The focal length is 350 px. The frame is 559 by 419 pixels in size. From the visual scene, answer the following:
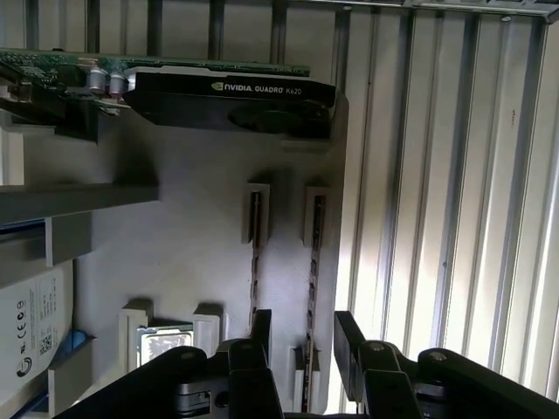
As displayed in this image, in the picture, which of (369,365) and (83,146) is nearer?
(369,365)

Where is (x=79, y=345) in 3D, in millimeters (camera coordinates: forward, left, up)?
(220, 130, -85)

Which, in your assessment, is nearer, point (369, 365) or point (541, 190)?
point (369, 365)

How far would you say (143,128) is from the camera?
214 mm

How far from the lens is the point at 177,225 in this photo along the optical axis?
21.9 cm

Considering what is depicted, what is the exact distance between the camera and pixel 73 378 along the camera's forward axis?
0.692ft

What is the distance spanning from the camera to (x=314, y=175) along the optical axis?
0.703 ft

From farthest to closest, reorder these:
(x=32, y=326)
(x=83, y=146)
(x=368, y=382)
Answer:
(x=83, y=146) → (x=32, y=326) → (x=368, y=382)

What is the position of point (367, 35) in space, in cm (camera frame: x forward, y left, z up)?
(20.8, -5.3, 10.8)

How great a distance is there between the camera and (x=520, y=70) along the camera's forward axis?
0.209m

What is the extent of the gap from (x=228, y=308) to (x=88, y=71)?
0.154 meters

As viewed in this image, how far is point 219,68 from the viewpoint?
0.139 m

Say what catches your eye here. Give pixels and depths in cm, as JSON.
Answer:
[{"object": "graphics card", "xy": [228, 92], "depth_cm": 13.8}, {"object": "ram", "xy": [312, 263], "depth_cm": 21.8}]

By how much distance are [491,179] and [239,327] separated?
0.613 feet

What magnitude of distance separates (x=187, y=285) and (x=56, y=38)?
177 millimetres

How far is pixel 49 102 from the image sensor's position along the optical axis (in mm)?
176

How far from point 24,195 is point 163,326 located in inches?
5.39

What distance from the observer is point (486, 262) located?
223 millimetres
